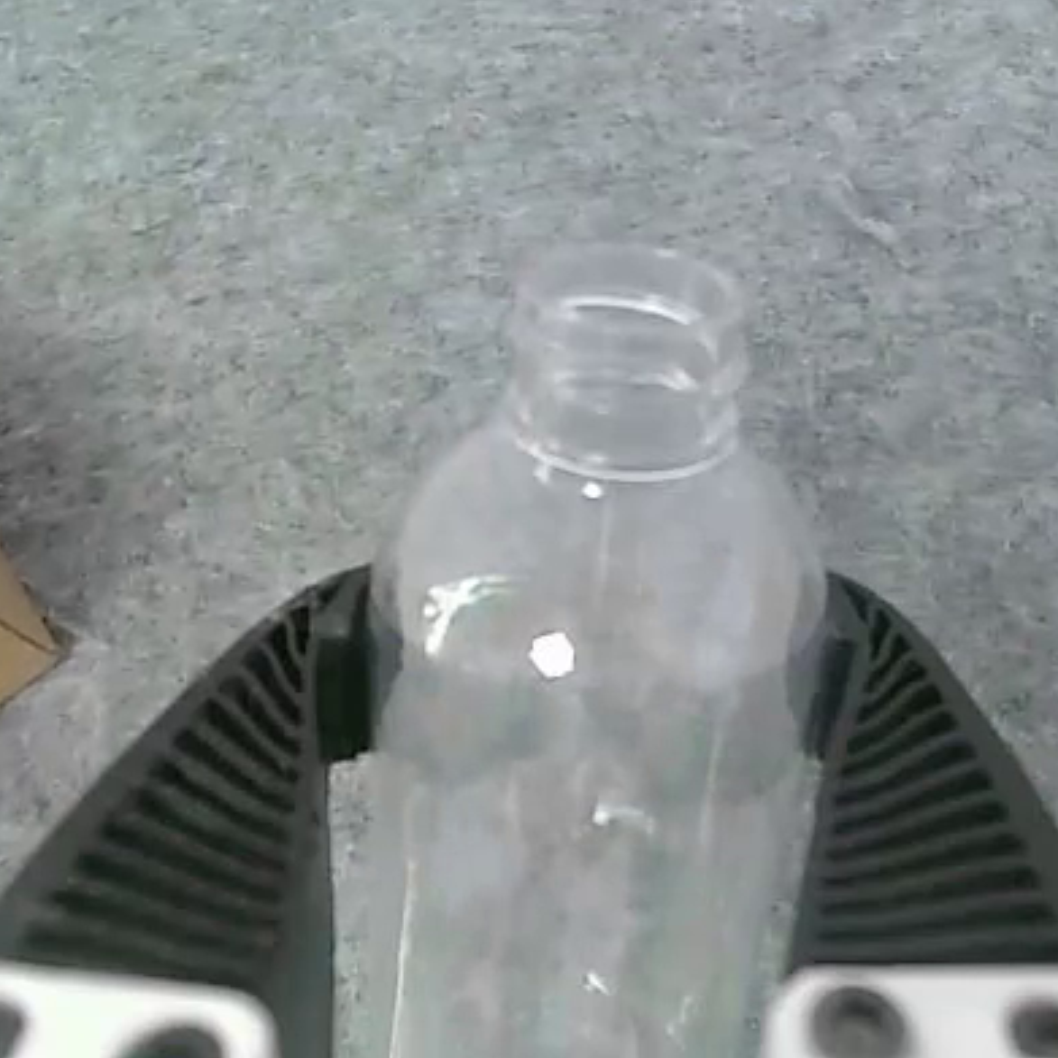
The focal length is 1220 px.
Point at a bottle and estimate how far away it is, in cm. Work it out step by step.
Location: (542, 764)
Opposite edges: (380, 650), (794, 661)
Apparent span = sqrt((794 - 380)**2 + (661 - 650)**2) = 414 px
Physical span ~ 4.2 cm
Depth = focal length * physical span / apparent span = 1220 * 4.2 / 414 = 12.4 cm
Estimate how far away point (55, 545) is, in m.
0.278
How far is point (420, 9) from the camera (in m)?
0.333
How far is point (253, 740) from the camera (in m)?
0.105
